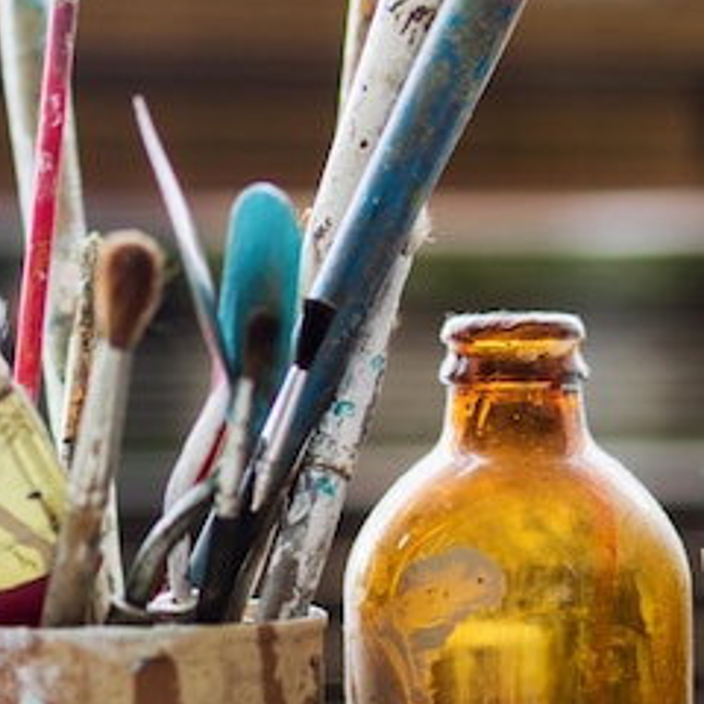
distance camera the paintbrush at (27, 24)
0.853 metres
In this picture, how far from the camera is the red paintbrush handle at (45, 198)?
0.817 metres
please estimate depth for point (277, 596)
0.810 metres
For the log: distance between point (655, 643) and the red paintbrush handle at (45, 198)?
0.155 metres
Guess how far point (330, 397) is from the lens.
0.804 metres
